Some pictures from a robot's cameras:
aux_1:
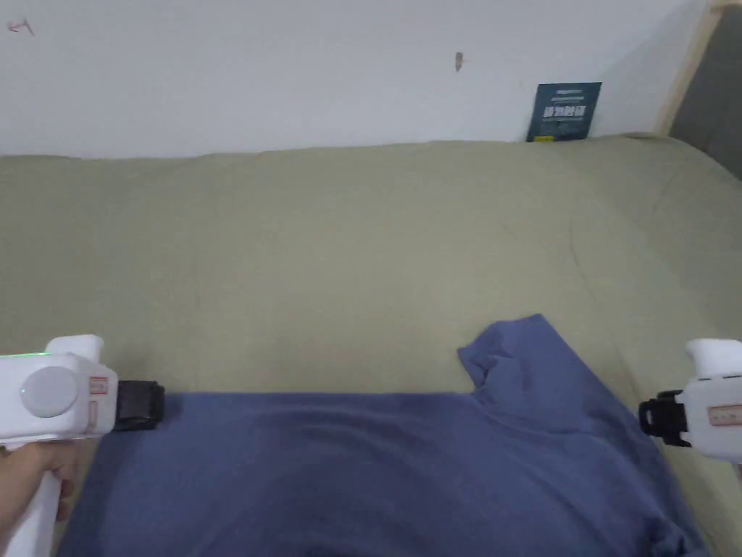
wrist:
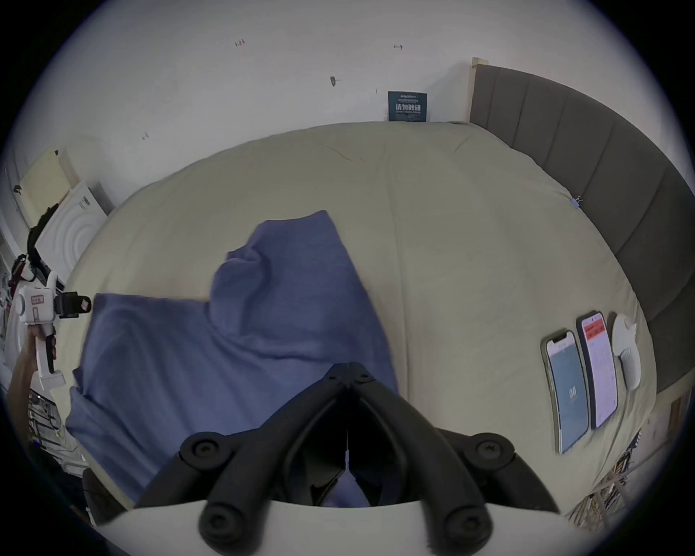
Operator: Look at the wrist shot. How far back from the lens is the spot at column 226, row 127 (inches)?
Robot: 25.5 inches.
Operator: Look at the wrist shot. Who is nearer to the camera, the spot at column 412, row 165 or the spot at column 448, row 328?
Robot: The spot at column 448, row 328.
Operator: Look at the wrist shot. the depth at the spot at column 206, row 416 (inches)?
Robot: 5.8 inches.
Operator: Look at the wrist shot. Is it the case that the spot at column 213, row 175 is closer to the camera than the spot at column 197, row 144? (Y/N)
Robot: Y.
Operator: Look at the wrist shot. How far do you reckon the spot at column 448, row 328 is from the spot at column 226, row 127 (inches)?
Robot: 41.8 inches.
